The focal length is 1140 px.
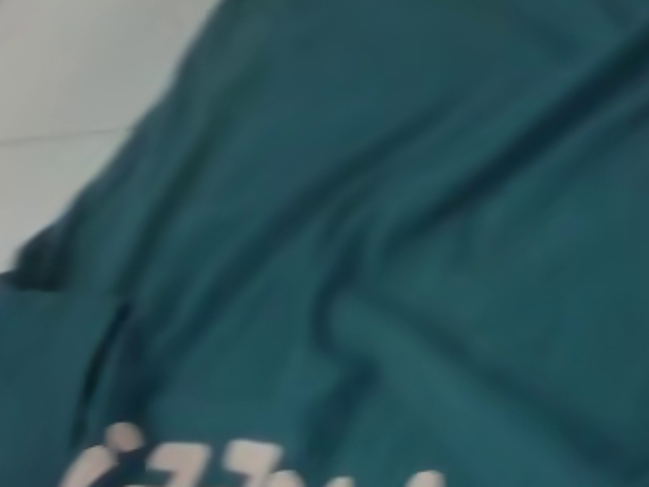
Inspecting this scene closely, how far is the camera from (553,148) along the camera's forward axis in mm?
446

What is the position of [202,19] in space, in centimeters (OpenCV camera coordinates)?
(-7.6, -14.1, 73.7)

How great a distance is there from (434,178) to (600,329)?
0.396 feet

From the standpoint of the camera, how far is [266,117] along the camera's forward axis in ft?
1.940

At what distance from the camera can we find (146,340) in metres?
0.506

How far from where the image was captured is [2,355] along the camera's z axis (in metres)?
0.544

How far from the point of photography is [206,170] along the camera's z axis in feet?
1.933

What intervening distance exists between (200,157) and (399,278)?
0.627ft

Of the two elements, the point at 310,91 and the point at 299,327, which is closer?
the point at 299,327

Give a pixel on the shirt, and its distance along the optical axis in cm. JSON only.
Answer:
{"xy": [538, 242], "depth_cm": 41.6}

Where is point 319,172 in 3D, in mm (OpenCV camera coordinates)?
(-2, -32, 525)

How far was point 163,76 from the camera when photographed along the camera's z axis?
0.713 meters

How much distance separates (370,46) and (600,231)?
218 millimetres

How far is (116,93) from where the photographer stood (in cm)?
73.4

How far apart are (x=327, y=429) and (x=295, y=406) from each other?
0.071 feet

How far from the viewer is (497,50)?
516mm

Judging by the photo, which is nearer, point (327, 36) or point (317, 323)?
point (317, 323)

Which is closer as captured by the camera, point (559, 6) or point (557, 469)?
point (557, 469)
